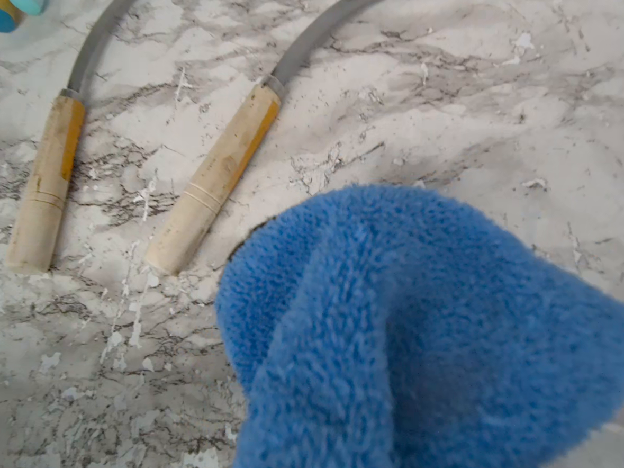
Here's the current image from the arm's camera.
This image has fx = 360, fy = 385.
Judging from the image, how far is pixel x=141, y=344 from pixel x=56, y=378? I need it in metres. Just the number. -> 0.060
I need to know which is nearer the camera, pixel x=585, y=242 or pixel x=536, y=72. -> pixel x=585, y=242
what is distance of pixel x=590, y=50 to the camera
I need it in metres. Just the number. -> 0.210
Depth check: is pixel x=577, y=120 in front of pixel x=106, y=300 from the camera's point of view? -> yes
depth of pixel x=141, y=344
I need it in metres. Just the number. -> 0.219
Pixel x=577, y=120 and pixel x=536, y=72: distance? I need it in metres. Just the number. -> 0.038
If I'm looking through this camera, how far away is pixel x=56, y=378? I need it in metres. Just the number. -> 0.225
